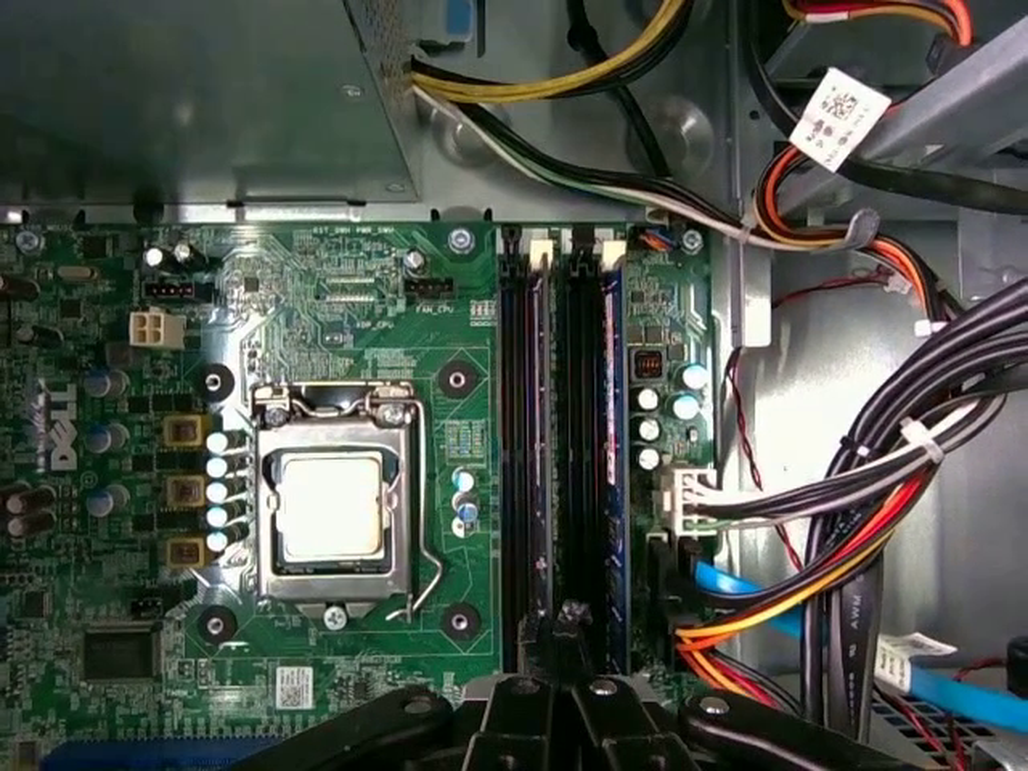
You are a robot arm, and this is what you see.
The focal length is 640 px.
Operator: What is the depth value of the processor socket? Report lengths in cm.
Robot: The camera is separated from the processor socket by 19.1 cm.
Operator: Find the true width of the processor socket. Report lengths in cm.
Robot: The estimated width of the processor socket is 4.9 cm.
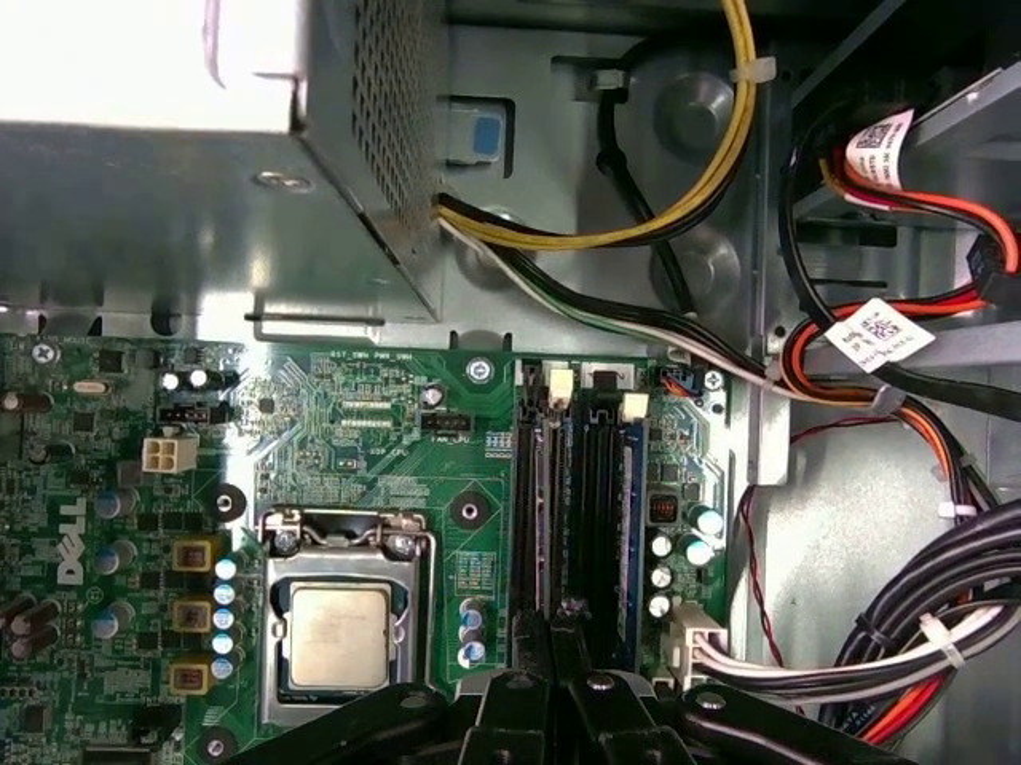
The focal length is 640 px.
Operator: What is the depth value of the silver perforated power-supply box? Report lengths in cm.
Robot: The camera is separated from the silver perforated power-supply box by 7.3 cm.
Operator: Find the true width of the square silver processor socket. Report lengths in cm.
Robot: The estimated width of the square silver processor socket is 3.0 cm.
